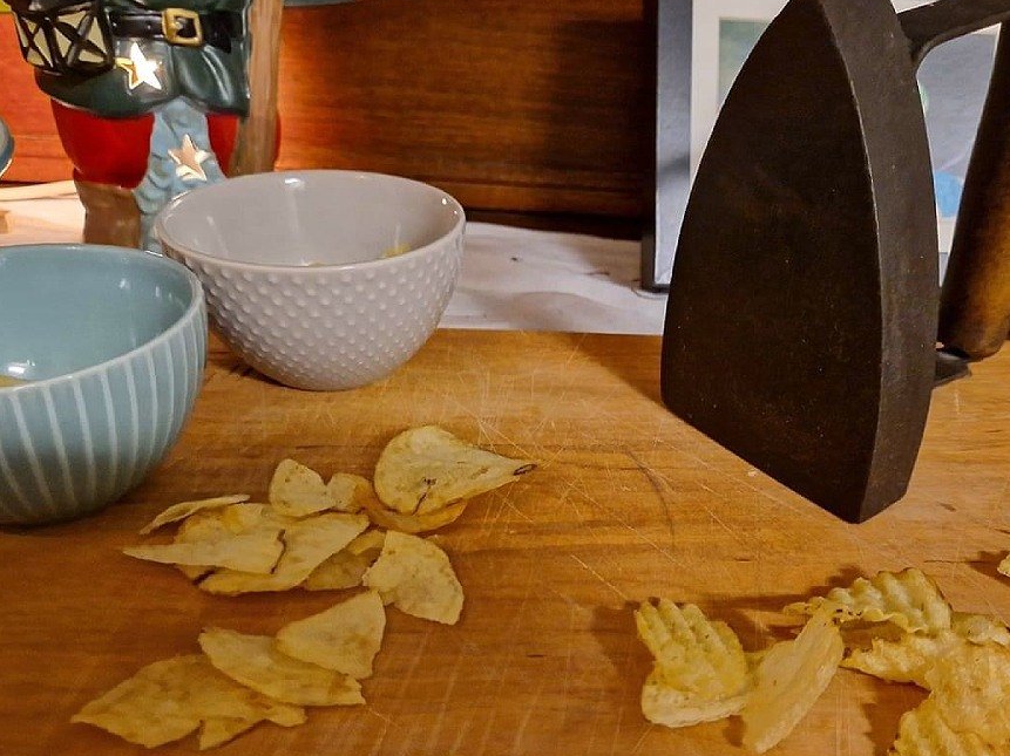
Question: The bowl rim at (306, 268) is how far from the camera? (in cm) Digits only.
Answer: 47.0

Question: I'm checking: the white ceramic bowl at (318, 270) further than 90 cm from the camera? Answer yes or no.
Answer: No

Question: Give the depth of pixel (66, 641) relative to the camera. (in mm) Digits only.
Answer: 397

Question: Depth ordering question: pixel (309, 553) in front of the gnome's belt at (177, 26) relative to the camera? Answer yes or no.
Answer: Yes

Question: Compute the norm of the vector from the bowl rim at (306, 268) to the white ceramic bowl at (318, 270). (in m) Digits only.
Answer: 0.005

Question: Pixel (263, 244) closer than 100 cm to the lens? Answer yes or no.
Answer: Yes

